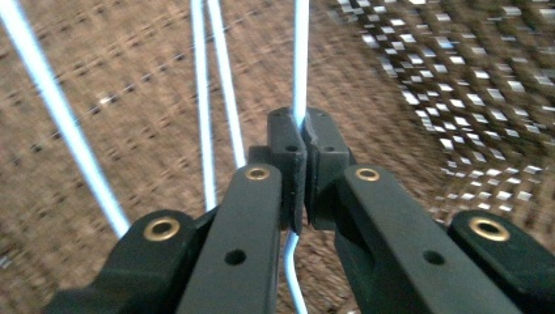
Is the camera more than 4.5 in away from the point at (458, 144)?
yes
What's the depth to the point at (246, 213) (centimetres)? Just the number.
6.5
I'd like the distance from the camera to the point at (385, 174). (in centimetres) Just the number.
7.9
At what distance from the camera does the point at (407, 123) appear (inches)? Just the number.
8.7
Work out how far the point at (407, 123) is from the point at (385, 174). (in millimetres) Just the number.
162
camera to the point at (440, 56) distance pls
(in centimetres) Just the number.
17.6
